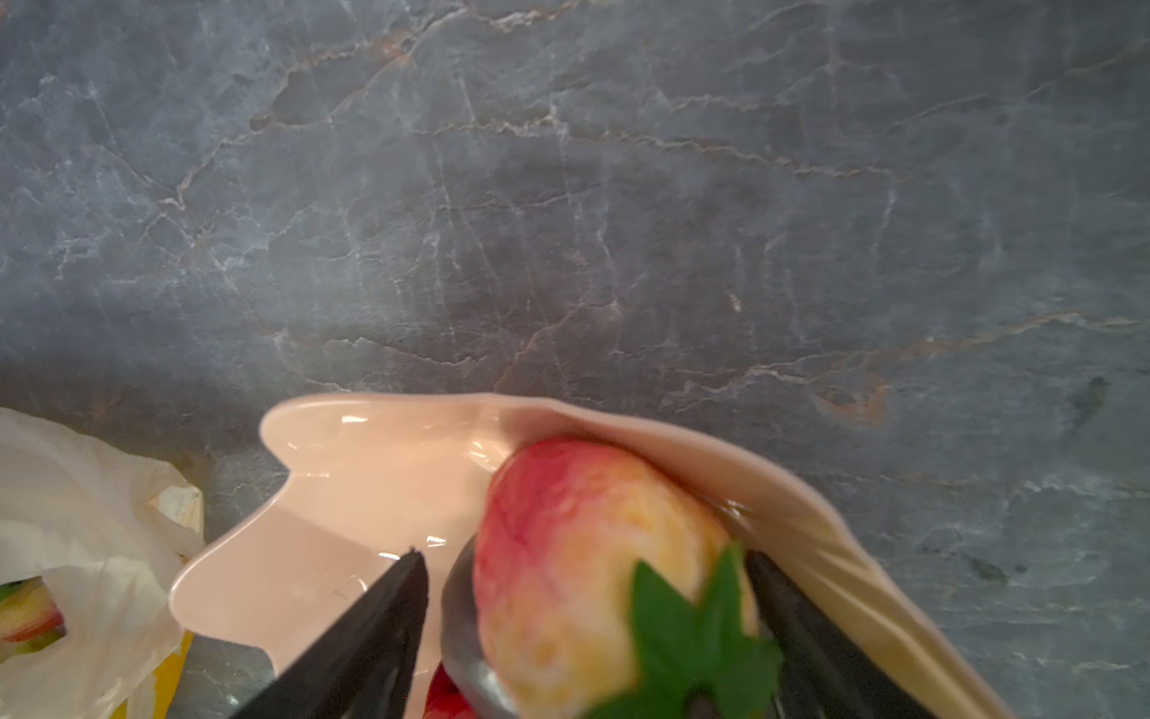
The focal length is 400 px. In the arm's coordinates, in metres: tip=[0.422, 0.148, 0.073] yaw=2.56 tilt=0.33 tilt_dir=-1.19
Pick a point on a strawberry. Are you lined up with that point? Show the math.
Strawberry: at (578, 561)
Where the gripper would land: (576, 576)
Offset right in the picture ≈ 0.005 m
Offset up in the picture ≈ 0.016 m
Picture right, in the arm's axes = (cos(yaw), sin(yaw)) = (cos(2.56), sin(2.56)) = (-0.836, 0.549)
Picture up, in the arm's axes = (-sin(yaw), cos(yaw)) = (-0.549, -0.836)
Move = offset right × picture right + offset up × picture up = 0.005 × (-0.836, 0.549) + 0.016 × (-0.549, -0.836) = (-0.013, -0.011) m
Target = tip + move = (0.422, 0.148) + (-0.013, -0.011) = (0.409, 0.137) m
Length of the move = √((-0.013)² + (-0.011)²) = 0.017 m
Lined up (within 0.02 m)? 0.017 < 0.02, so yes
